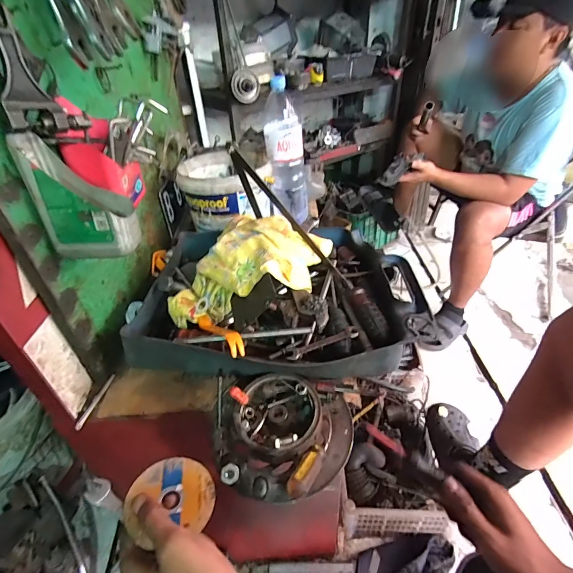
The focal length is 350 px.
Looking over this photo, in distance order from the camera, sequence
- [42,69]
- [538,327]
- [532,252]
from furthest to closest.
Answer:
[532,252]
[538,327]
[42,69]

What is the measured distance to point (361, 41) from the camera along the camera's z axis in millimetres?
1714

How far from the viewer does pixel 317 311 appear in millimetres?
532

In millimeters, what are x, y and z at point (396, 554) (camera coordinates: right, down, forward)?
(265, 646, 836)

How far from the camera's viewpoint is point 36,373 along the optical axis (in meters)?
0.416

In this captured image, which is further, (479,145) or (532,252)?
(532,252)

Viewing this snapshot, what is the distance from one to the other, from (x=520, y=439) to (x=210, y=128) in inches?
67.75

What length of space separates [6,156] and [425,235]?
7.457 ft

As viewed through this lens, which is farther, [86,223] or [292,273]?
[292,273]

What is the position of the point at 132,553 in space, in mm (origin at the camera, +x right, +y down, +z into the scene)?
(-122, 212, 275)

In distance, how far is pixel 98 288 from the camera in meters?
0.530

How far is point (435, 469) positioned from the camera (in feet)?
1.310

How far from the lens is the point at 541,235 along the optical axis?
1.372 meters

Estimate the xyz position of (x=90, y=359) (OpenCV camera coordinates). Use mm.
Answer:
(-280, 105, 495)

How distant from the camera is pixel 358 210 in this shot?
177.4cm

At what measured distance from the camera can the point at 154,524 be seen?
0.275 metres

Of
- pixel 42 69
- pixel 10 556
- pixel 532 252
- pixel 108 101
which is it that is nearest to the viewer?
pixel 42 69

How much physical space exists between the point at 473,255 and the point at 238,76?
1056 millimetres

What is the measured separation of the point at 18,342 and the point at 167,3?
949mm

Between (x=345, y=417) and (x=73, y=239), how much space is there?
1.333 feet

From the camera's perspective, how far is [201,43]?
5.577 feet

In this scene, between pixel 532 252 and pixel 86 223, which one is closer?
pixel 86 223

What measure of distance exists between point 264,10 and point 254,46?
721 millimetres
